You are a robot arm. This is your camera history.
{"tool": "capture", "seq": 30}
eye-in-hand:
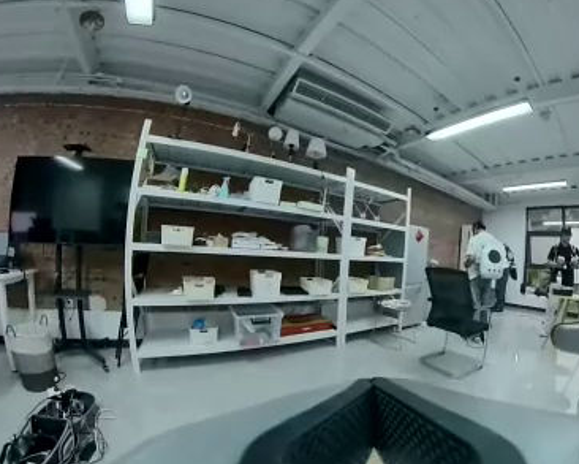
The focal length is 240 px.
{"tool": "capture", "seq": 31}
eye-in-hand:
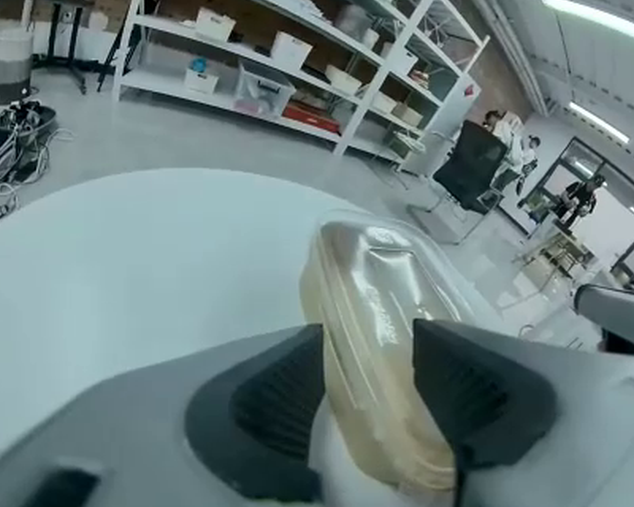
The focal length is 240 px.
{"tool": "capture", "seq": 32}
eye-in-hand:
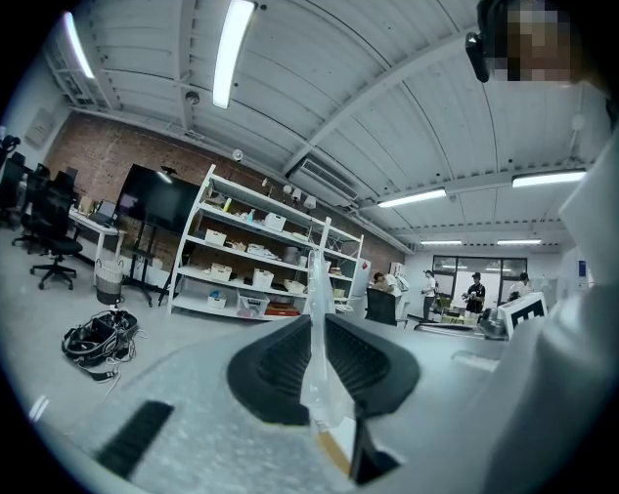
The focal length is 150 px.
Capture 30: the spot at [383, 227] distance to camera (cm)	305
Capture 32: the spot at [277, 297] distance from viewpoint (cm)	297
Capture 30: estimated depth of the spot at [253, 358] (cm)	232
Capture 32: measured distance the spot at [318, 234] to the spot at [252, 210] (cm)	175
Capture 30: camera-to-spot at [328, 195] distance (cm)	340
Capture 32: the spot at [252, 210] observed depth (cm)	216
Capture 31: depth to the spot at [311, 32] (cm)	183
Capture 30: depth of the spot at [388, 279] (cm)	296
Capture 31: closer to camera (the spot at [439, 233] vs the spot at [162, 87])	spot at [162, 87]
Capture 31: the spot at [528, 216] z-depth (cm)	447
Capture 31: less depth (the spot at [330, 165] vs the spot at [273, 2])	spot at [273, 2]
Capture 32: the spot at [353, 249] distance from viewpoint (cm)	416
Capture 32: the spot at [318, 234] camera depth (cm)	351
